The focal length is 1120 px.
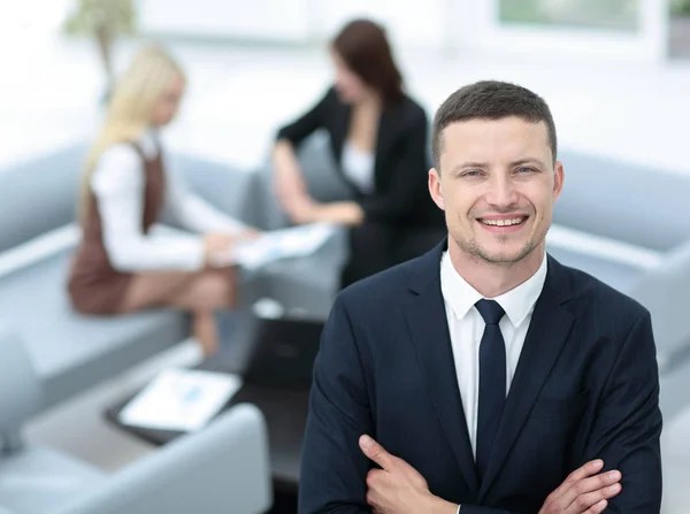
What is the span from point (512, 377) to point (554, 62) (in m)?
7.37

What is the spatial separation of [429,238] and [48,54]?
6.78 meters

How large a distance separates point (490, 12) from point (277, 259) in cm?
536

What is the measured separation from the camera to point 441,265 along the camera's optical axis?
6.04 feet

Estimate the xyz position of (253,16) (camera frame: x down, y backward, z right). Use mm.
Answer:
(-2084, -9711, -793)

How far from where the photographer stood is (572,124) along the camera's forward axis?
7438 millimetres

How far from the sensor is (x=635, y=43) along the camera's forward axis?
28.3ft

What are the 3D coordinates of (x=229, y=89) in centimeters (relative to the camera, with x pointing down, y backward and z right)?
(-133, -889, -92)

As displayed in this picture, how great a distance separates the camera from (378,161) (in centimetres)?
445

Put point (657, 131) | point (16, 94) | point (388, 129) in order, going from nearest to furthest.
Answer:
point (388, 129)
point (657, 131)
point (16, 94)

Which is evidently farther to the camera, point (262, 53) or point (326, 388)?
point (262, 53)

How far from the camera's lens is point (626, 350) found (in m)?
1.73

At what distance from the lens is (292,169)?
4.70 meters

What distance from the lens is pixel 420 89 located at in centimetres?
848

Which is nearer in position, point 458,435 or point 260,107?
point 458,435

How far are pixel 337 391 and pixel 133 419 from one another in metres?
1.98

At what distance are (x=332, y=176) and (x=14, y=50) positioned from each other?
20.6 ft

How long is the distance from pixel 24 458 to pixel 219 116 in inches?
197

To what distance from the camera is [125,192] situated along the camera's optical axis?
4160mm

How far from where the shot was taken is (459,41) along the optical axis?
30.5 ft

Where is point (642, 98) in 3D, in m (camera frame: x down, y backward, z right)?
(-1.12, -7.88, 2.09)

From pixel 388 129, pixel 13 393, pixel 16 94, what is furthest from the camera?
pixel 16 94

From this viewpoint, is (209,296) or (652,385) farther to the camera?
(209,296)
